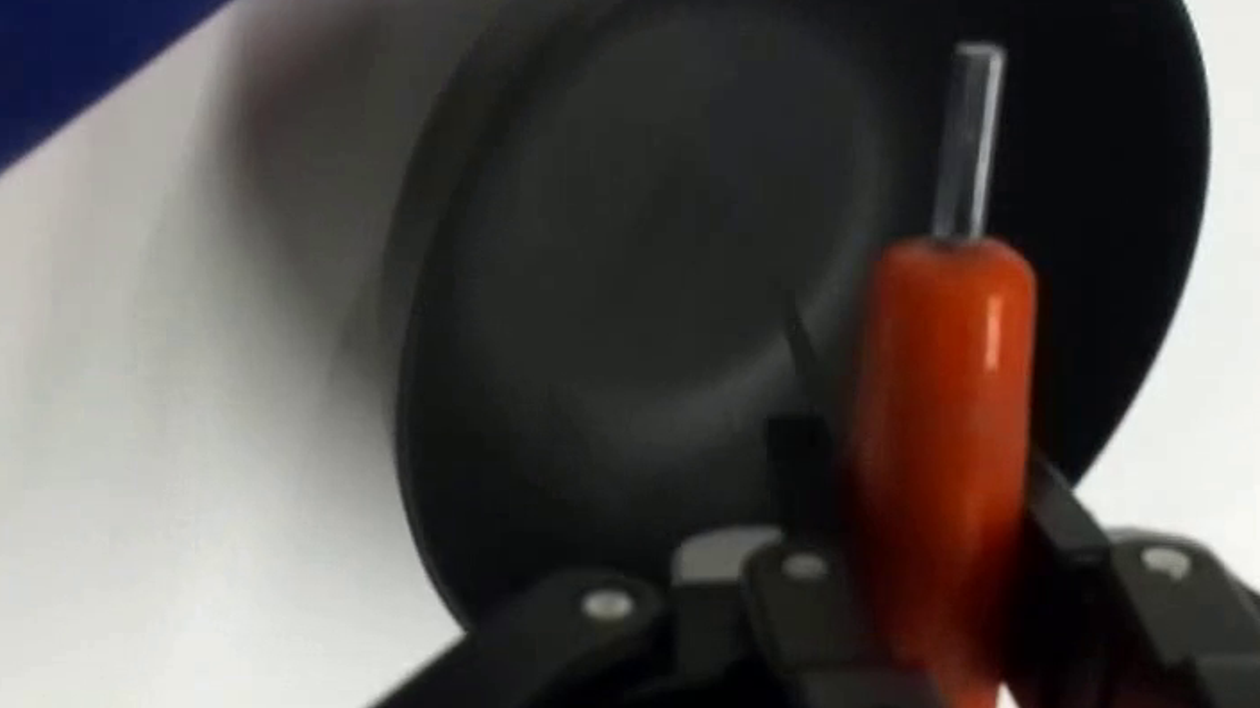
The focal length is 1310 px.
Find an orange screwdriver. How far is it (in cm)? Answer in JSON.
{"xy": [939, 442], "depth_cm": 13.8}
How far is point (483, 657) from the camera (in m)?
0.11
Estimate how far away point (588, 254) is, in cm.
28.6
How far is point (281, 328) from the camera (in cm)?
26.3
